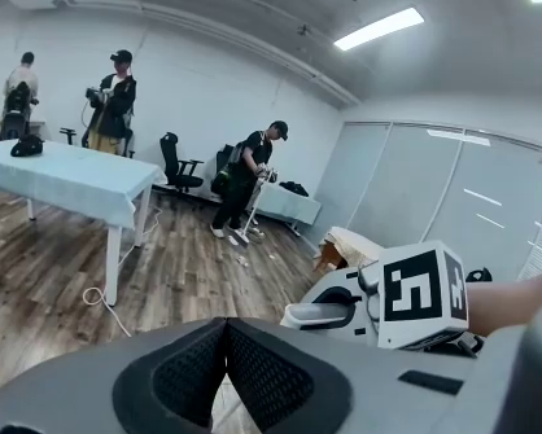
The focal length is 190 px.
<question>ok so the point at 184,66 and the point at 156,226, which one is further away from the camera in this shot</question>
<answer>The more distant is the point at 184,66.</answer>
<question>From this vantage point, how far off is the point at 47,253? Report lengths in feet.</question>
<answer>That's 2.7 ft.</answer>
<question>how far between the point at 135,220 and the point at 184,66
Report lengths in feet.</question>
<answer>approx 8.7 ft</answer>
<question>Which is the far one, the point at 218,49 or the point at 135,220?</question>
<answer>The farther one is the point at 218,49.</answer>
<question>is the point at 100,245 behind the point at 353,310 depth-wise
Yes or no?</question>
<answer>yes</answer>
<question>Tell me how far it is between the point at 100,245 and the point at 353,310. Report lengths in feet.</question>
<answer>Roughly 5.9 ft.</answer>
